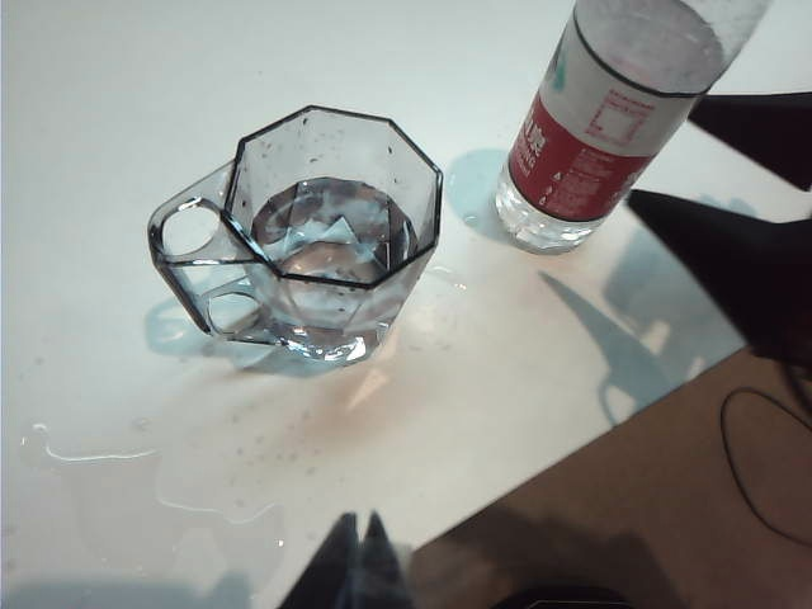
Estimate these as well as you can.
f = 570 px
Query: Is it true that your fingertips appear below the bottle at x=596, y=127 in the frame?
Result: Yes.
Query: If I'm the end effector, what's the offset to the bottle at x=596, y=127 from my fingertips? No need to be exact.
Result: Right: 8 cm / up: 3 cm / forward: 19 cm.
